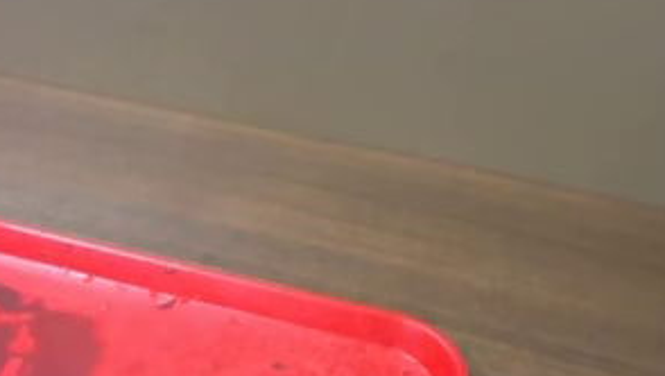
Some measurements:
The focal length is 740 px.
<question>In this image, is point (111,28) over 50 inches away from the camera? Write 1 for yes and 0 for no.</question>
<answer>0</answer>
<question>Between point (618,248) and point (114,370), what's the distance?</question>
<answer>It comes to 13.8 inches.</answer>
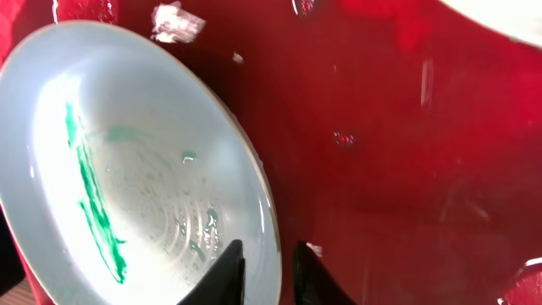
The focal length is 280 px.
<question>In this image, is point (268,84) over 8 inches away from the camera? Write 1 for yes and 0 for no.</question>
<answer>0</answer>
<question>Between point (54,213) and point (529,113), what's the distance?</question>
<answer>It comes to 9.5 inches.</answer>
